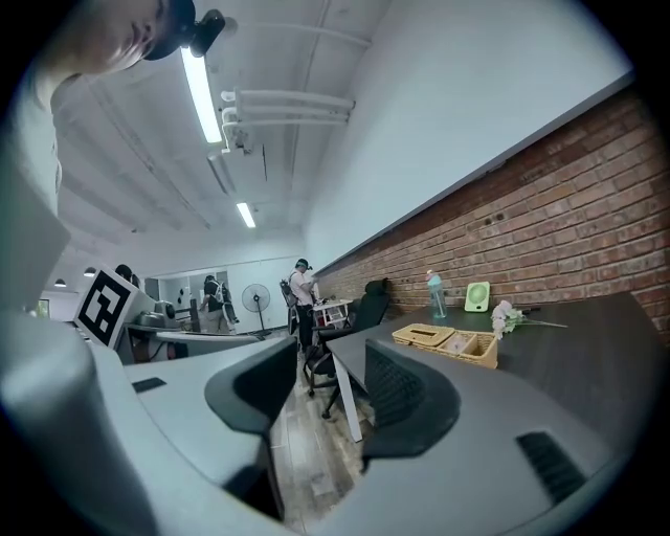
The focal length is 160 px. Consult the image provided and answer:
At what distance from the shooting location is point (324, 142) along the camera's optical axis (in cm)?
212.9

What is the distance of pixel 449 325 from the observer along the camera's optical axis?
0.643 meters

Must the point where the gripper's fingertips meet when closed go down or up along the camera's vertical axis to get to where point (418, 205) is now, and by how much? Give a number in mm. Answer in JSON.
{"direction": "up", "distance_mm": 428}

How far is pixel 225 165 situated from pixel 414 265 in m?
2.570

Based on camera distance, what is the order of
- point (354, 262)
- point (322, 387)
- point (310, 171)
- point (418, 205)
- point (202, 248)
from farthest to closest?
1. point (202, 248)
2. point (310, 171)
3. point (354, 262)
4. point (322, 387)
5. point (418, 205)

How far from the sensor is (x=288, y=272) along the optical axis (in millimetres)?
4688

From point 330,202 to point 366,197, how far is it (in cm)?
108.0

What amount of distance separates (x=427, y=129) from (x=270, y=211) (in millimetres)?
4113

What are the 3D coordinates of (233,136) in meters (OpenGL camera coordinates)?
(-1.156, 1.465, -1.344)

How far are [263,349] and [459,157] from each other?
102.3 cm

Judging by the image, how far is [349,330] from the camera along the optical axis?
114.3 centimetres

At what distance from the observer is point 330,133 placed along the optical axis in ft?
6.412

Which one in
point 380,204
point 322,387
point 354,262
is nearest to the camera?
point 380,204

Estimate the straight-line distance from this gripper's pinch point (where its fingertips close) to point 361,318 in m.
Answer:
1.566

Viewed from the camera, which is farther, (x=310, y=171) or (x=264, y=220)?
(x=264, y=220)

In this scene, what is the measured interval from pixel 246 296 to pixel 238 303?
341 mm

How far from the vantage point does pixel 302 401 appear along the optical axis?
126.9 cm

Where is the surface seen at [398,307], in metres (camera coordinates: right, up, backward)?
(0.623, -0.426, -1.444)

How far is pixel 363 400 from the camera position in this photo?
3.791 ft

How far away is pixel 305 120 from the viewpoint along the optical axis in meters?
1.382

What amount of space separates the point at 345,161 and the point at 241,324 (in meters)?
4.784

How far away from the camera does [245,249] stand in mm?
4493

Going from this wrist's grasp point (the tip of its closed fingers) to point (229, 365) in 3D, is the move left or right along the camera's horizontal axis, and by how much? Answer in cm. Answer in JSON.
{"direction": "left", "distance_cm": 3.3}

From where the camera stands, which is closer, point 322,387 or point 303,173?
point 322,387

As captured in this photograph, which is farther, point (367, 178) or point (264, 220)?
point (264, 220)

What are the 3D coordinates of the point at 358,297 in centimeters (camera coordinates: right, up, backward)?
(35.7, -50.4, -227.1)

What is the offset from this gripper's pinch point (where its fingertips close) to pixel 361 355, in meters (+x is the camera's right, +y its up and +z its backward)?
(0.123, -0.336, -0.501)
